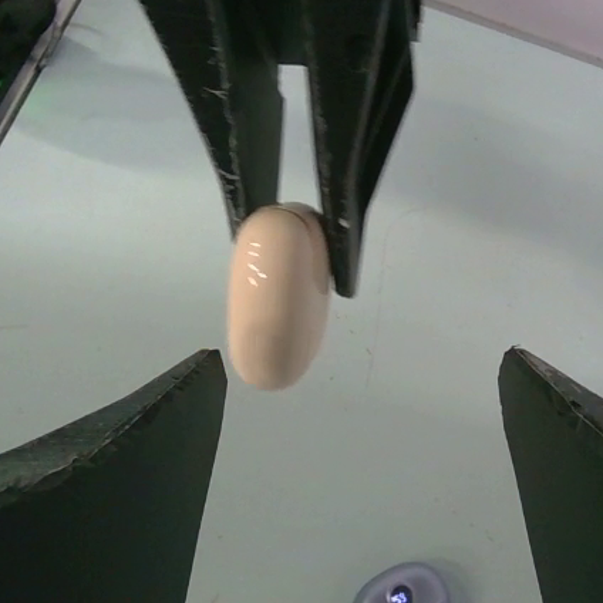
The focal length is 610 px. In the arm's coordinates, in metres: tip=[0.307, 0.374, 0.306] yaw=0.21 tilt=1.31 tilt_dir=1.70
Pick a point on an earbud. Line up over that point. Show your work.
Earbud: at (280, 290)
Spot straight below the gripper: (247, 488)
Error right in the image ≈ -0.020 m (measured parallel to the ground, though from here the point appears right of the landing spot)
Error up in the image ≈ 0.022 m
Image right, in the arm's axes = (cos(yaw), sin(yaw)) = (cos(0.21), sin(0.21)) = (0.978, 0.208)
Image up, in the arm's axes = (-sin(yaw), cos(yaw)) = (-0.208, 0.978)
Move = error right × image right + error up × image up = -0.020 × (0.978, 0.208) + 0.022 × (-0.208, 0.978) = (-0.024, 0.017) m
Target = tip + move = (0.307, 0.374) + (-0.024, 0.017) = (0.283, 0.391) m
Length of the move = √((-0.024)² + 0.017²) = 0.029 m
Already lined up (within 0.02 m)? 0.029 ≥ 0.02, so no
